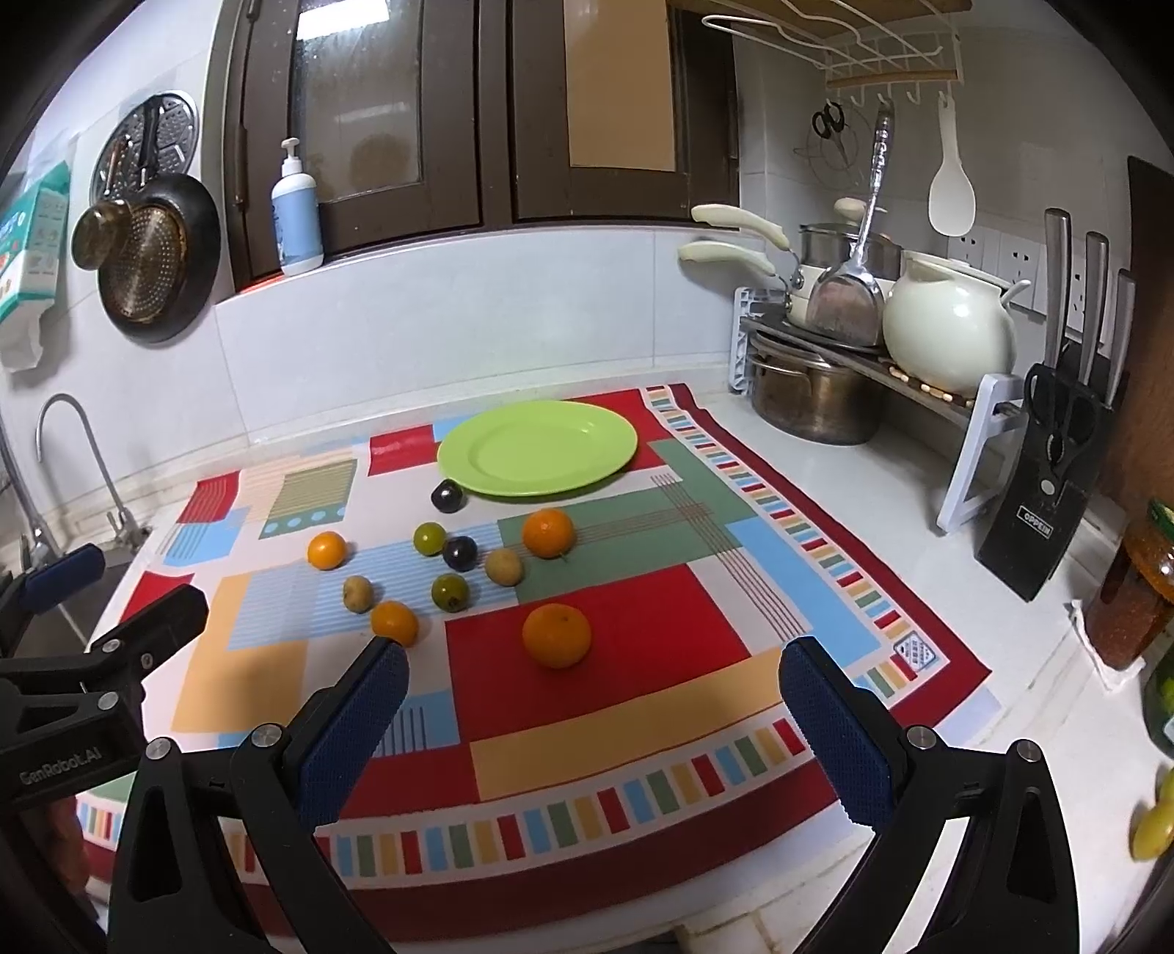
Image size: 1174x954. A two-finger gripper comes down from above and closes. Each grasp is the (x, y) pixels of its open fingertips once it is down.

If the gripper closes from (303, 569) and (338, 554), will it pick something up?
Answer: No

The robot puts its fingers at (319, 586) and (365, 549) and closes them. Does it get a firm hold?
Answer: No

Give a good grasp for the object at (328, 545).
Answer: [[307, 576], [352, 542]]

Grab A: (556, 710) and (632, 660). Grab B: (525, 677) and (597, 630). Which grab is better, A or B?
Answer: B

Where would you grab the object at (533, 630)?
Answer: [[509, 655], [608, 643]]

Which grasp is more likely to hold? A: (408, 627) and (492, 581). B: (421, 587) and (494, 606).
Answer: B

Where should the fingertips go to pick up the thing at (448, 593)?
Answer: [[421, 611], [484, 591]]

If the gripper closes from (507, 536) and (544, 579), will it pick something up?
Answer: No

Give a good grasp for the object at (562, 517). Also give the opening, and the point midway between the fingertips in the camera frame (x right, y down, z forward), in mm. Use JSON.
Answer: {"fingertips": [[517, 550], [581, 542]], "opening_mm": 50, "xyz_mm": [-35, 33, 352]}

